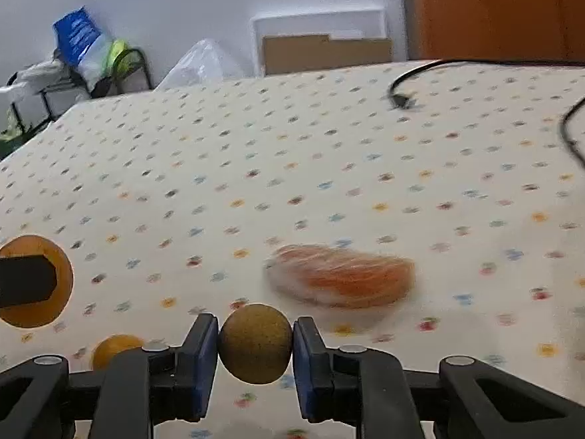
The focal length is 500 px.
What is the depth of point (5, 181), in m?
0.42
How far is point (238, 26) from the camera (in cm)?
170.5
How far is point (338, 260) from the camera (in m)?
0.22
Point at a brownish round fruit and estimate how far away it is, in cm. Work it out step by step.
Pixel: (257, 334)
Endpoints: (255, 304), (255, 384)
Apparent size = 384 - 304 = 80 px
Real size: about 2.1 cm
Distance from the camera = focal length * real size / apparent size = 500 * 2.1 / 80 = 13.1 cm
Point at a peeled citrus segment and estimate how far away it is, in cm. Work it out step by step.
Pixel: (316, 274)
Endpoints: (266, 266), (410, 289)
Apparent size = sqrt((410 - 266)^2 + (289 - 266)^2) = 146 px
Real size: about 6.7 cm
Distance from the camera = focal length * real size / apparent size = 500 * 6.7 / 146 = 22.9 cm
